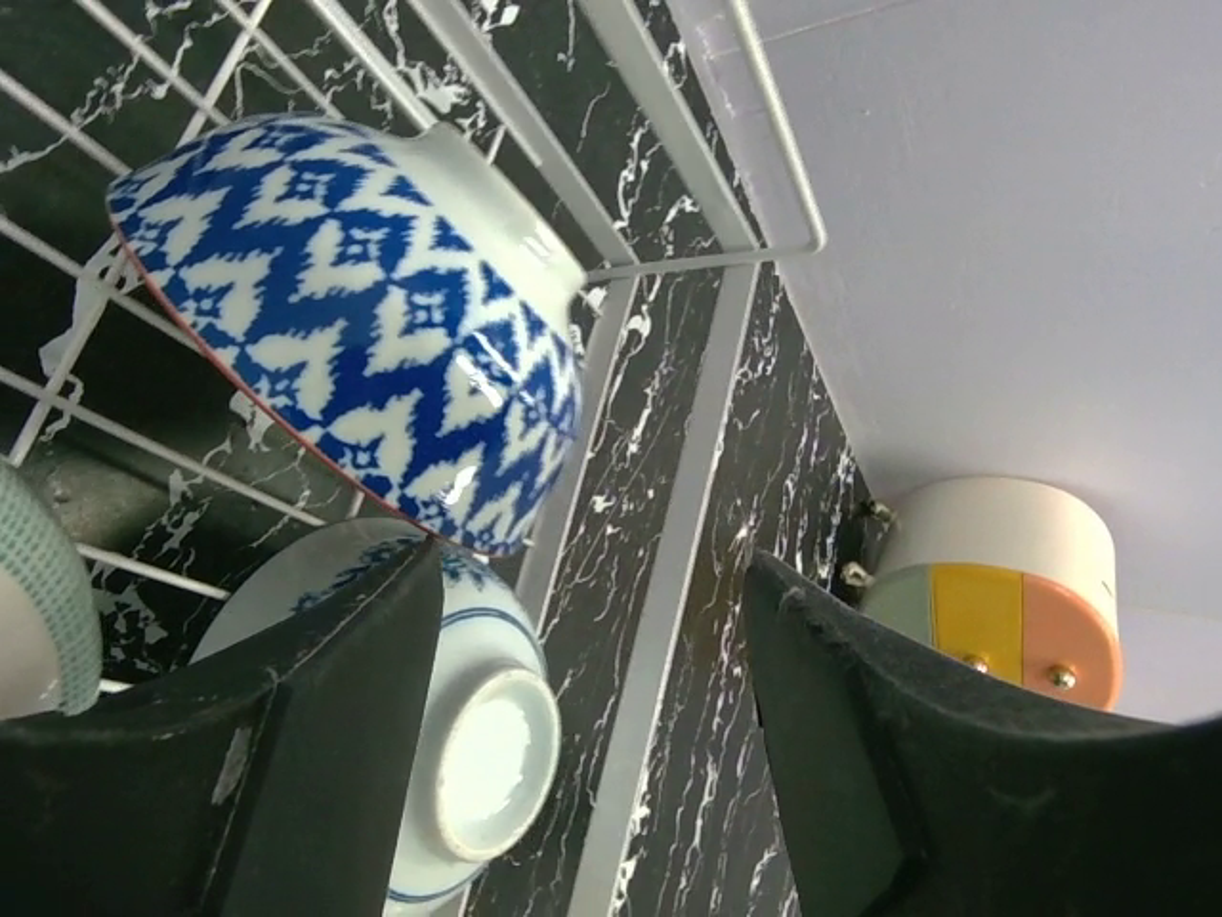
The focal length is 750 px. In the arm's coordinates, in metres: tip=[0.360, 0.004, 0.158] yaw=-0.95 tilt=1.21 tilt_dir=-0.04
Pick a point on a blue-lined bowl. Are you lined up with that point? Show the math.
Blue-lined bowl: at (489, 726)
Going straight down, the gripper lands at: (491, 547)
Error right in the image ≈ 0.020 m
Error up in the image ≈ -0.050 m
Image right, in the arm's axes = (cos(yaw), sin(yaw)) = (cos(-0.95), sin(-0.95)) = (0.582, -0.813)
Image up, in the arm's axes = (-sin(yaw), cos(yaw)) = (0.813, 0.582)
Move = error right × image right + error up × image up = 0.020 × (0.582, -0.813) + (-0.050) × (0.813, 0.582) = (-0.029, -0.045) m
New position = tip + move = (0.360, 0.004) + (-0.029, -0.045) = (0.331, -0.041) m
Length of the move = √((-0.029)² + (-0.045)²) = 0.054 m
Lined up (within 0.02 m)? 0.054 ≥ 0.02, so no
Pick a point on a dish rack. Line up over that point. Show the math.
Dish rack: at (104, 277)
Going straight down, the gripper lands at: (491, 547)
Error right in the image ≈ -0.025 m
Error up in the image ≈ 0.067 m
Image right, in the arm's axes = (cos(yaw), sin(yaw)) = (cos(-0.95), sin(-0.95)) = (0.582, -0.813)
Image up, in the arm's axes = (-sin(yaw), cos(yaw)) = (0.813, 0.582)
Move = error right × image right + error up × image up = -0.025 × (0.582, -0.813) + 0.067 × (0.813, 0.582) = (0.040, 0.059) m
New position = tip + move = (0.360, 0.004) + (0.040, 0.059) = (0.400, 0.063) m
Length of the move = √(0.040² + 0.059²) = 0.071 m
Lined up already (within 0.02 m)? 0.071 ≥ 0.02, so no
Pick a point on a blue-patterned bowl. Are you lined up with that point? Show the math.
Blue-patterned bowl: at (358, 272)
Going straight down, the gripper lands at: (491, 547)
Error right in the image ≈ -0.035 m
Error up in the image ≈ 0.053 m
Image right, in the arm's axes = (cos(yaw), sin(yaw)) = (cos(-0.95), sin(-0.95)) = (0.582, -0.813)
Image up, in the arm's axes = (-sin(yaw), cos(yaw)) = (0.813, 0.582)
Move = error right × image right + error up × image up = -0.035 × (0.582, -0.813) + 0.053 × (0.813, 0.582) = (0.023, 0.059) m
New position = tip + move = (0.360, 0.004) + (0.023, 0.059) = (0.383, 0.063) m
Length of the move = √(0.023² + 0.059²) = 0.063 m
Lined up (within 0.02 m)? 0.063 ≥ 0.02, so no
